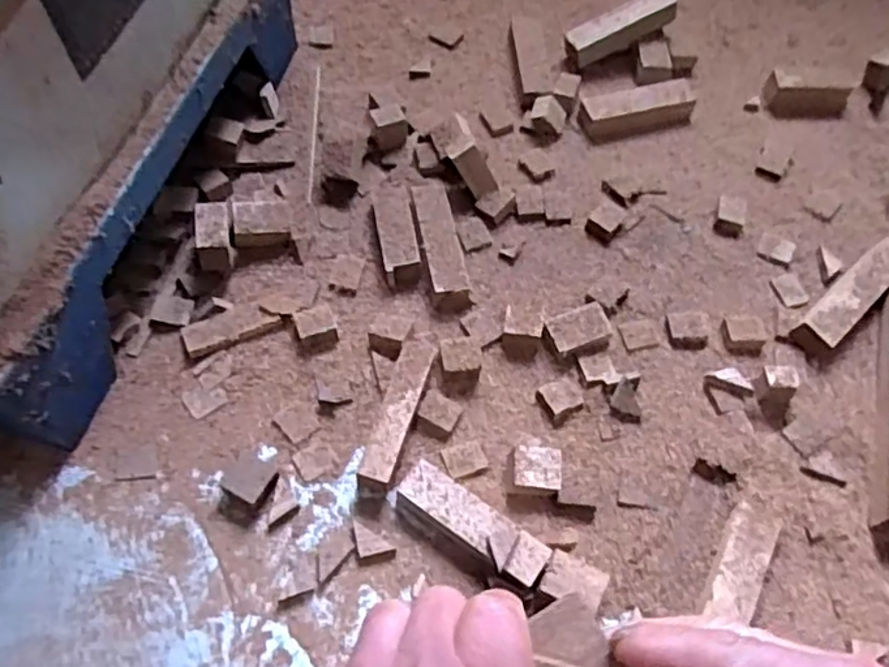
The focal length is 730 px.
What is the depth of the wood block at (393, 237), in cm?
74.2
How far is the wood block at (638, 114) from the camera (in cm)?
85.1
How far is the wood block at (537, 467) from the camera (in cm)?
63.2
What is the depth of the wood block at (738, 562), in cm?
60.3
